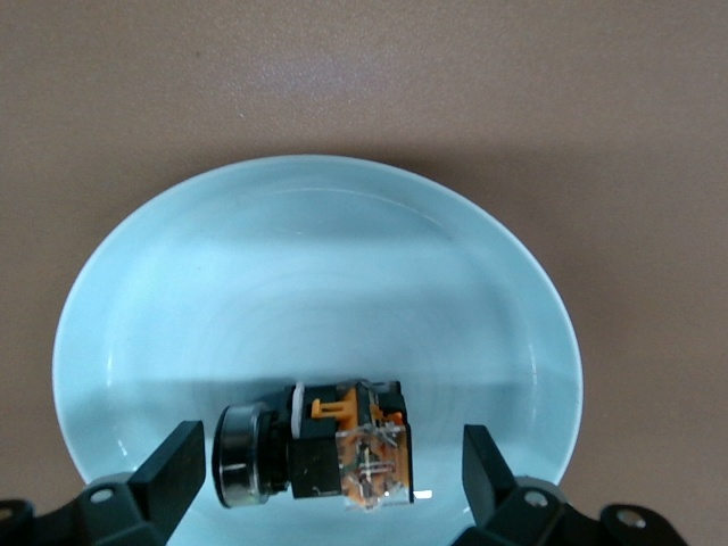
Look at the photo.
- Estimate the real-world distance between pixel (x=444, y=76) and pixel (x=282, y=412).
- 12.5cm
- What's the distance from my viewpoint to pixel (x=145, y=379)?
- 16.7cm
- Distance of pixel (x=380, y=179) from the lens?
- 13.5cm
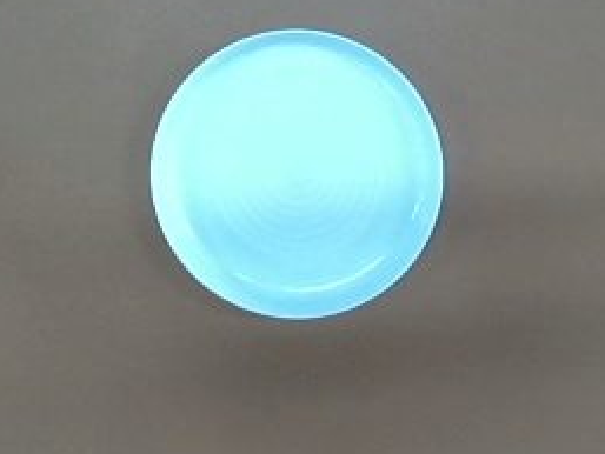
- Estimate the real-world distance between pixel (x=274, y=38) and pixel (x=589, y=243).
- 24.6cm
- What's the distance from my viewpoint to pixel (x=589, y=243)?
- 60.1cm
- Distance of pixel (x=198, y=78) from the lens?
- 56.8cm
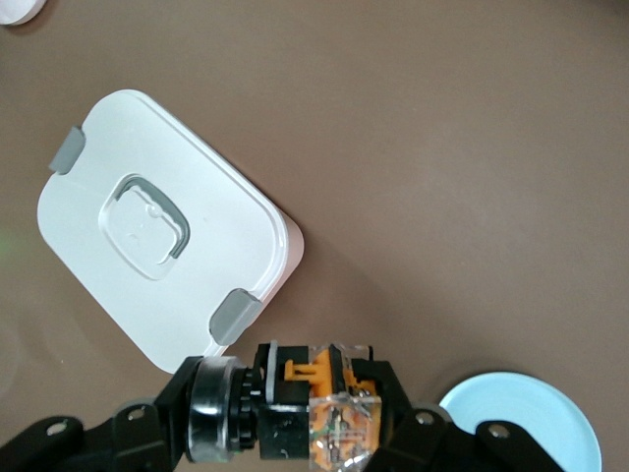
- Estimate the real-world distance between pixel (x=438, y=32) and pixel (x=552, y=214).
- 27.4cm
- What's the distance from my viewpoint to pixel (x=155, y=449)?
- 8.9cm
- Distance of pixel (x=552, y=214) from the lens?
- 45.5cm
